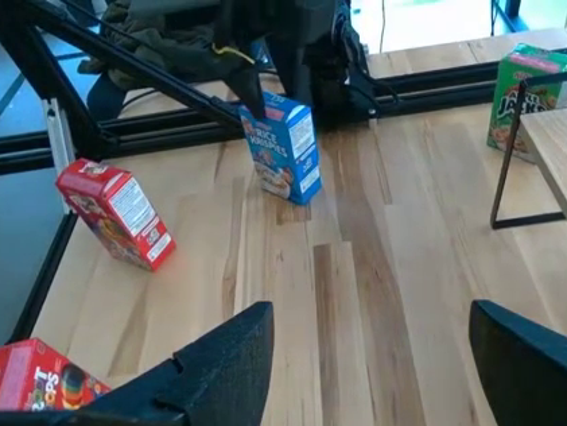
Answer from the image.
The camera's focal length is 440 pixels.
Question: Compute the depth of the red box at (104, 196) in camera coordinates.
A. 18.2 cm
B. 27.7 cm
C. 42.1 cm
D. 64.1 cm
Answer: C

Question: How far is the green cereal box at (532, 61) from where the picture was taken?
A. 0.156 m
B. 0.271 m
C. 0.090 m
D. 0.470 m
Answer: D

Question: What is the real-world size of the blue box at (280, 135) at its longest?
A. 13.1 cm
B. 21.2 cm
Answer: A

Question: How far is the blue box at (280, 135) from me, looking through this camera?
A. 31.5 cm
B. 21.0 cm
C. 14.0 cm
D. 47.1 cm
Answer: D

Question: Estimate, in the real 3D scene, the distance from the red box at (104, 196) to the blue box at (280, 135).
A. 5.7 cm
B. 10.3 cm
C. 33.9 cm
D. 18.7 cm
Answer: D

